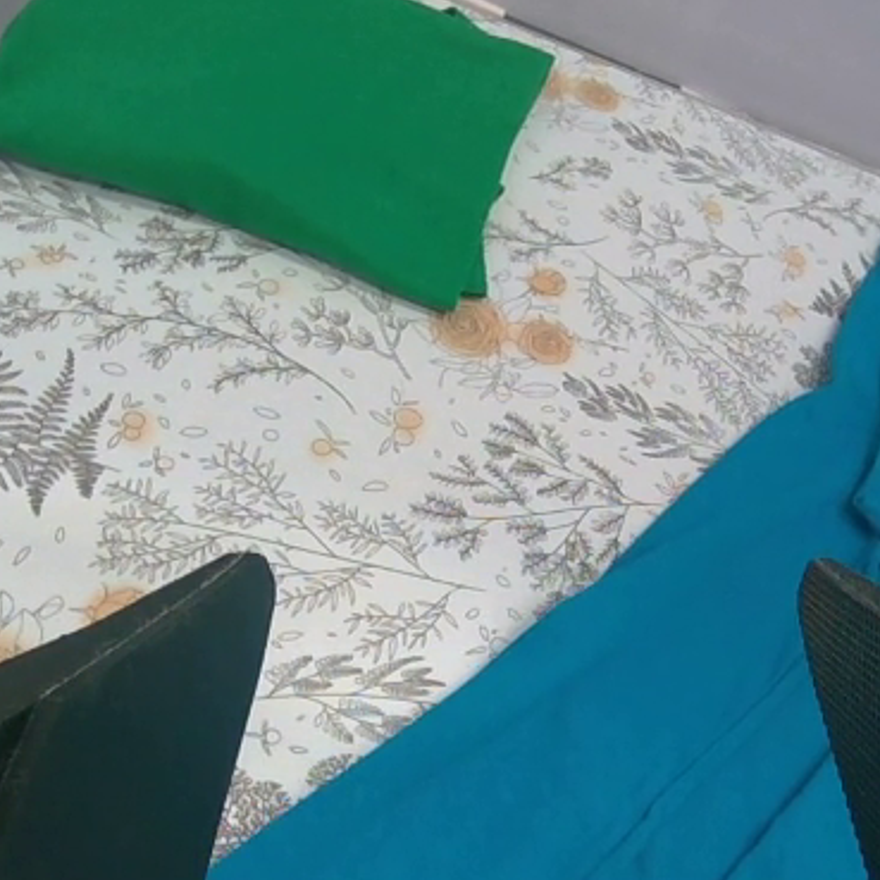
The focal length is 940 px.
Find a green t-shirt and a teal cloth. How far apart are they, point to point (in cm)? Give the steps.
Green t-shirt: pixel (218, 77), depth: about 46.7 cm
Teal cloth: pixel (606, 840), depth: about 36.1 cm
Difference in the image plane: about 38.9 cm
Depth difference = 46.7 - 36.1 = 10.6 cm
Straight-line distance = sqrt(difference in the image plane^2 + depth difference^2) = sqrt(38.9^2 + 10.6^2) = 40.3 cm
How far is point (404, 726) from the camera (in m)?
0.363
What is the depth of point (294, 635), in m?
0.368
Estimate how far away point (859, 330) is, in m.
0.534
